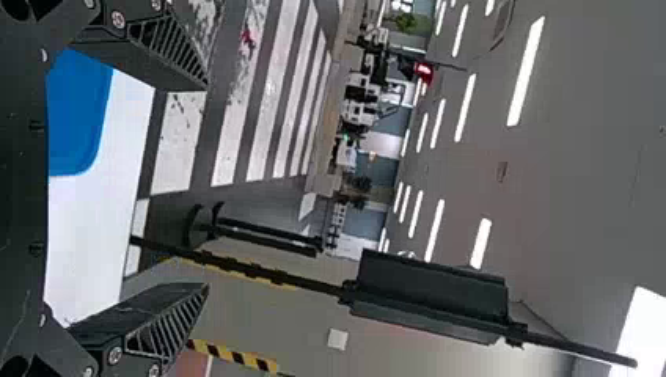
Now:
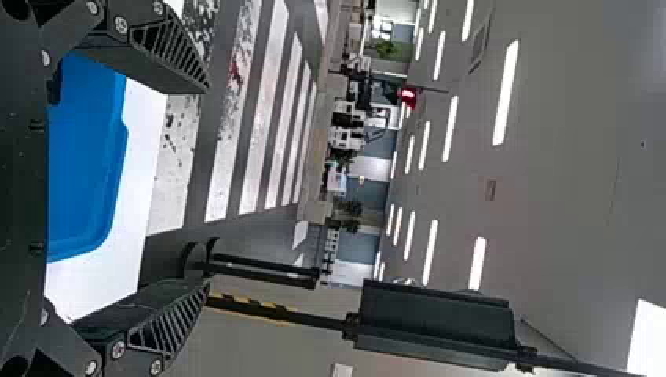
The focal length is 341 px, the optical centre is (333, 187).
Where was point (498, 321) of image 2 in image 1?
[492, 296]
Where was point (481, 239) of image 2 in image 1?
[486, 221]
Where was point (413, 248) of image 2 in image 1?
[419, 227]
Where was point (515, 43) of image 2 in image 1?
[541, 19]
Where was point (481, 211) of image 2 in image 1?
[489, 192]
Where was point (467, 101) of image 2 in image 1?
[485, 80]
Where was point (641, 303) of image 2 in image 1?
[639, 291]
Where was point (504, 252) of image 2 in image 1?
[509, 234]
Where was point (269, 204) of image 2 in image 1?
[277, 174]
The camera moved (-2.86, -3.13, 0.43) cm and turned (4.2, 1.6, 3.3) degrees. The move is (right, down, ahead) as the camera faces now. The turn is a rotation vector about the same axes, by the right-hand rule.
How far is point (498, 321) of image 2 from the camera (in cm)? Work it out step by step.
Same point in image 1: (492, 296)
Lens distortion: small
Without the rotation = (492, 296) rotated by (-4.2, -1.6, -3.3) degrees = (491, 313)
Disparity in y = 313 − 321 = -8 px, too small to triangulate
Depth ≈ 155.4 cm
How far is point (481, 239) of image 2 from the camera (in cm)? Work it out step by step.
Same point in image 1: (486, 221)
Lens distortion: small
Without the rotation = (486, 221) rotated by (-4.2, -1.6, -3.3) degrees = (478, 237)
Disparity in x = 478 − 481 = -3 px, too small to triangulate
Depth ≈ 417.1 cm
